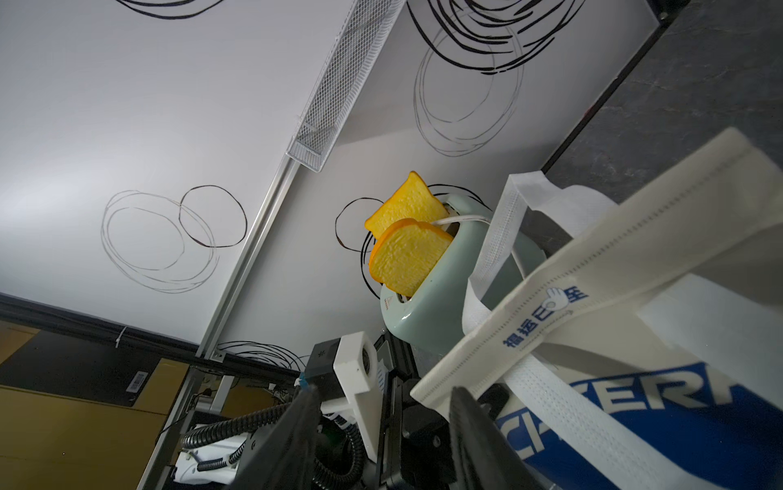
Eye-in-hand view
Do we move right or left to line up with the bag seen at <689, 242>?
right

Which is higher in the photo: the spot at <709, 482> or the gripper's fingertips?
the gripper's fingertips

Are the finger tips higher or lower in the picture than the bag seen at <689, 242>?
lower

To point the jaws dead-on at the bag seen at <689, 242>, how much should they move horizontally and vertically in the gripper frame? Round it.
13 cm right, 4 cm up

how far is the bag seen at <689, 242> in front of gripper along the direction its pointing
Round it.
around 4 cm

